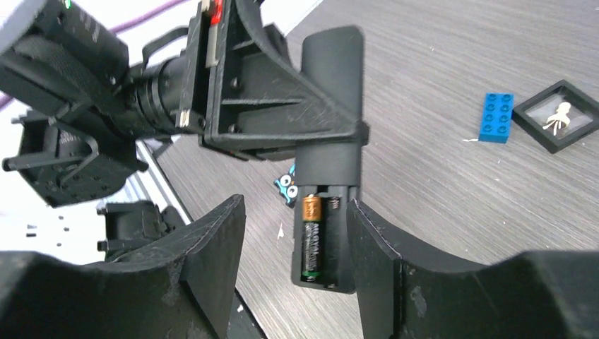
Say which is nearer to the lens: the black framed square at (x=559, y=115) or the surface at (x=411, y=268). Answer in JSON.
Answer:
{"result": "surface at (x=411, y=268)"}
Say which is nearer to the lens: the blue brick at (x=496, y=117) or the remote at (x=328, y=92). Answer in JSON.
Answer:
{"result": "remote"}
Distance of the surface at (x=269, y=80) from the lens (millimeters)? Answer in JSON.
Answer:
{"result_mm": 184}
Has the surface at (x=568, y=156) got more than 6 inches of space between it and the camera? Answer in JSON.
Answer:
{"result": true}
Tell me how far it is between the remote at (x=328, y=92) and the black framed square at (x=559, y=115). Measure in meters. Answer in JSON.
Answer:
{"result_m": 0.351}
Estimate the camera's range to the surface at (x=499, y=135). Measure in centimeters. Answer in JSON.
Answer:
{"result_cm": 37.6}
